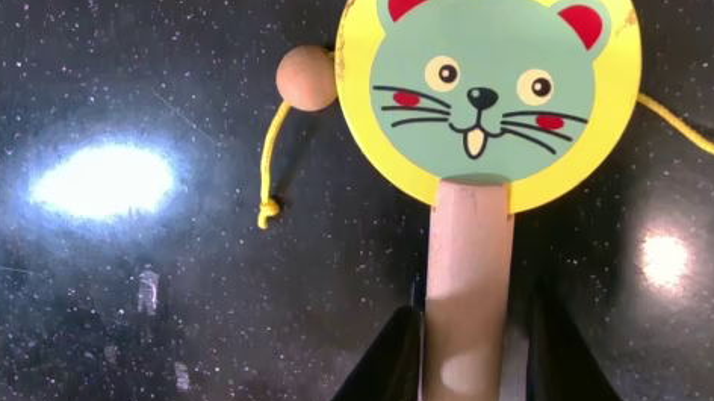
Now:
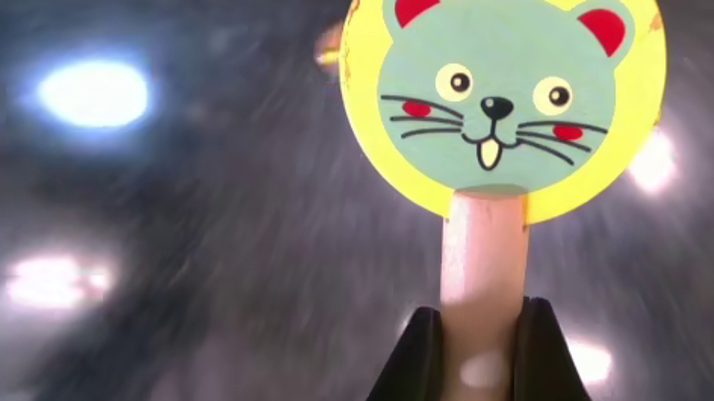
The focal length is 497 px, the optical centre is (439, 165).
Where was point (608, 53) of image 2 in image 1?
moved
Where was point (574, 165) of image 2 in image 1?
moved
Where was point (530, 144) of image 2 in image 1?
moved
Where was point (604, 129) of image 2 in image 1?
moved
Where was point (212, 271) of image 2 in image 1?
out of view
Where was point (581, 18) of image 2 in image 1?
moved
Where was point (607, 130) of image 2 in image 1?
moved
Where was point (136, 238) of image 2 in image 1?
out of view
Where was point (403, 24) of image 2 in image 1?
moved
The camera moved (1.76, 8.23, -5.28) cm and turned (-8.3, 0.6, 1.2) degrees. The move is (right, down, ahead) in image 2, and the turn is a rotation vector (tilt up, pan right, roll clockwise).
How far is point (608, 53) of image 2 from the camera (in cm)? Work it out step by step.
In image 1: it moved, so can't triangulate
Depth ≈ 6.4 cm
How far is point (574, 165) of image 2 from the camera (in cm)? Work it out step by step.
In image 1: it moved, so can't triangulate
Depth ≈ 6.9 cm
